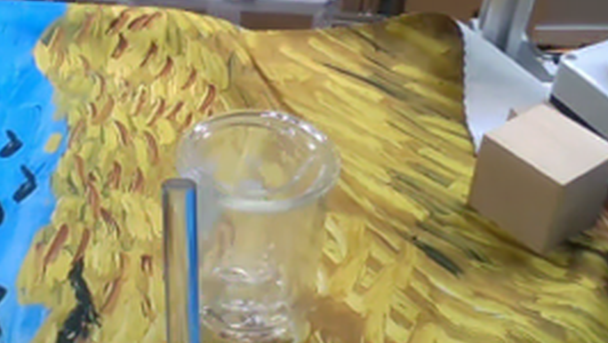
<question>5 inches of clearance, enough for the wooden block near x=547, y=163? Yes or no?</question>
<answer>yes</answer>
